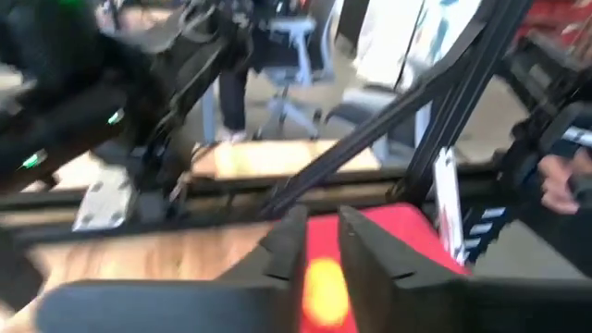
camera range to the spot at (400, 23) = 2847 mm.
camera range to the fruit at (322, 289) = 282 mm.
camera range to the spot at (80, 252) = 331 mm.
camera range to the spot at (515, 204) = 507 mm.
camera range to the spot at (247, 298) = 35 mm.
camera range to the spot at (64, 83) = 194 mm.
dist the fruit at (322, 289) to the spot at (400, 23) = 3126 mm.
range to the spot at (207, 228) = 379 mm.
